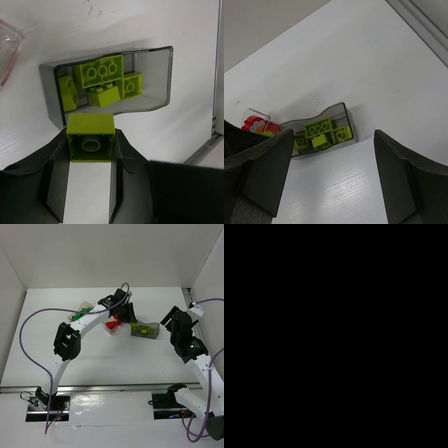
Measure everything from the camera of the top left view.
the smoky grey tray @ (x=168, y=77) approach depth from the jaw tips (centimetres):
11.3
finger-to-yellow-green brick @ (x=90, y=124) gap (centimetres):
2.1
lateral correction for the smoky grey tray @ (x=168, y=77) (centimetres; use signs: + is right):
+10.5
